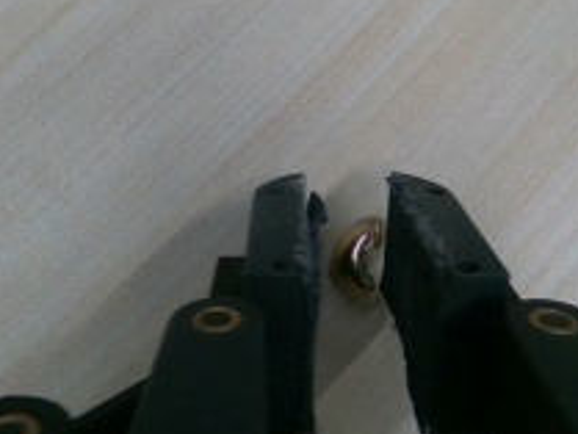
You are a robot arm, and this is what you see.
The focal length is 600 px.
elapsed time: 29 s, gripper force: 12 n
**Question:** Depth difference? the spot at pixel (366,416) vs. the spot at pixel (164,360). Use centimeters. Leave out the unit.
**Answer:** 4.7

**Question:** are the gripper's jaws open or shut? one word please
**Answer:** open

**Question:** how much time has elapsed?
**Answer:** 29 s

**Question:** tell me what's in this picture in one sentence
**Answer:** two black gripper fingers reach down on either side of a small, shiny, gold-coloured curved object lying on a pale wood-grain surface.

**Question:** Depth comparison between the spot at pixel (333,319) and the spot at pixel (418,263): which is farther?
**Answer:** spot at pixel (333,319)

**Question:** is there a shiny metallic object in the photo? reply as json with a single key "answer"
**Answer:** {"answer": "yes"}

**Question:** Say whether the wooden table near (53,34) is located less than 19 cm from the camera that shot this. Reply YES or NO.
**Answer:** YES

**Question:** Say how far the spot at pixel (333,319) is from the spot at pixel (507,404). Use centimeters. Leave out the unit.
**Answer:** 4.6

